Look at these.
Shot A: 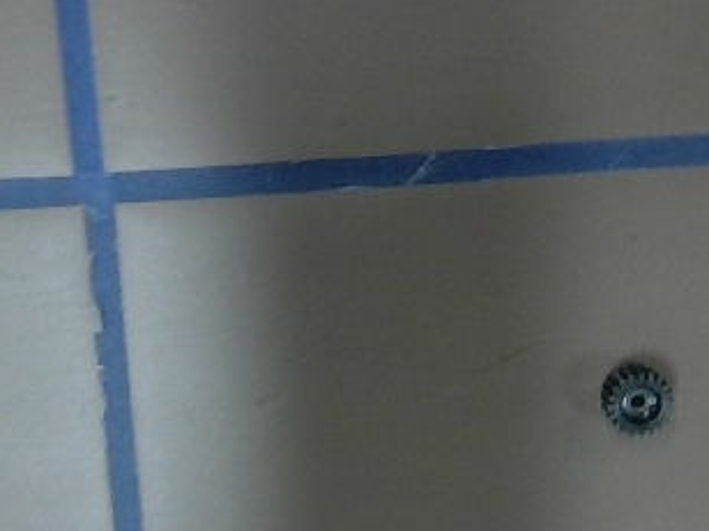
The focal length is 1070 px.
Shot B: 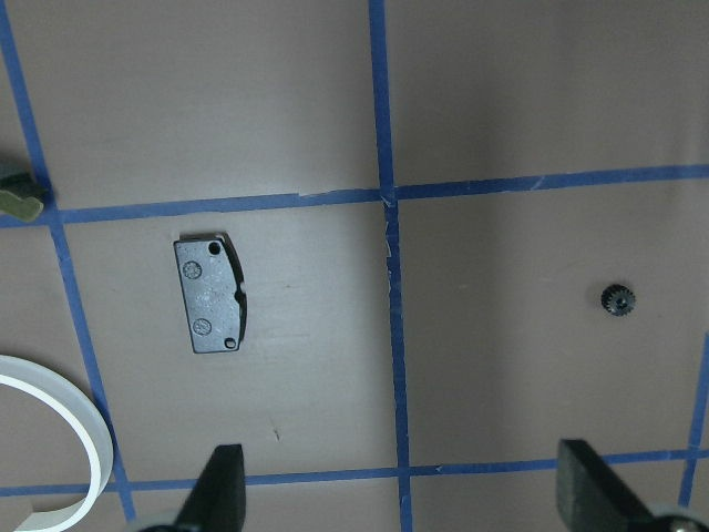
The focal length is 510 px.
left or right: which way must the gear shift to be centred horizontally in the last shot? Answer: Left.
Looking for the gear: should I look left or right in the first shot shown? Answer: Right.
